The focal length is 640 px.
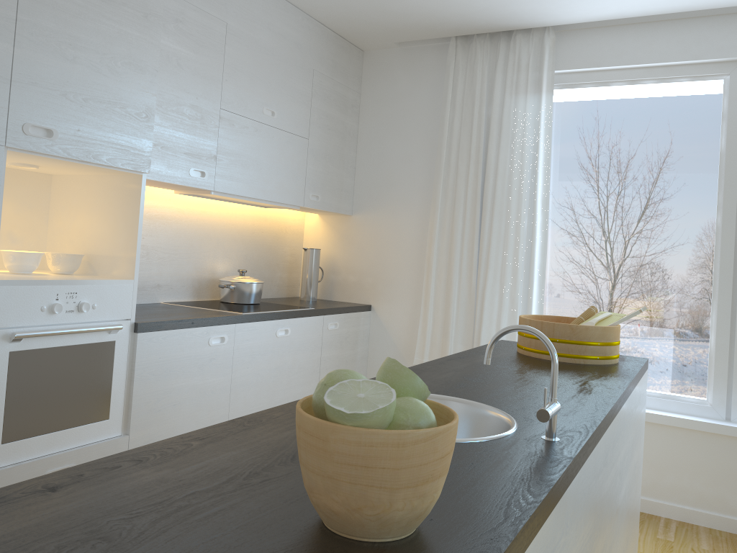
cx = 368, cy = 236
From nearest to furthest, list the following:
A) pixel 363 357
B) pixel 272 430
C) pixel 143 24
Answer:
pixel 272 430 → pixel 143 24 → pixel 363 357

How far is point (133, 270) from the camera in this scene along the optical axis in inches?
100

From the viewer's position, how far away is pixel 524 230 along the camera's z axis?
377 centimetres

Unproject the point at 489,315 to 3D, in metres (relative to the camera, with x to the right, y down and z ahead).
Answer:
(0.72, 0.47, 3.80)

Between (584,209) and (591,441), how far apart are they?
2669 millimetres

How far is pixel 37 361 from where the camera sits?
219 cm

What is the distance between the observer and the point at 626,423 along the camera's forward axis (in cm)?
191

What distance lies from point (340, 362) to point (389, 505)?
3302 millimetres

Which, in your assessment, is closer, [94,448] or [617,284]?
[94,448]

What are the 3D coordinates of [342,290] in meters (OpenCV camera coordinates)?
(-0.18, 0.38, 4.42)

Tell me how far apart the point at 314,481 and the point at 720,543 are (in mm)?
3197

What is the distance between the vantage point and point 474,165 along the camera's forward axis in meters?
3.95

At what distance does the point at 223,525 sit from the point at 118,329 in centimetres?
186

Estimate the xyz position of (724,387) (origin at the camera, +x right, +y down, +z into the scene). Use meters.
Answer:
(1.88, 0.80, 3.36)

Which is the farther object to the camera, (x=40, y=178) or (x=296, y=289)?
(x=296, y=289)

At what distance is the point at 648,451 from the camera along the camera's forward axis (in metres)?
3.46

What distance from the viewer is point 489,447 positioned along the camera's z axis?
45.7 inches

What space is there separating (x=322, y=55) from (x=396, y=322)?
5.83 ft

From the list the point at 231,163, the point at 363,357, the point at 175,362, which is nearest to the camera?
the point at 175,362

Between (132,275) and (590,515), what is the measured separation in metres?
1.91

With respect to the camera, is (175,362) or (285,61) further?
(285,61)

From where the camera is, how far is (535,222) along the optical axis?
3.74 m

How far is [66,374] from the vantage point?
7.52ft
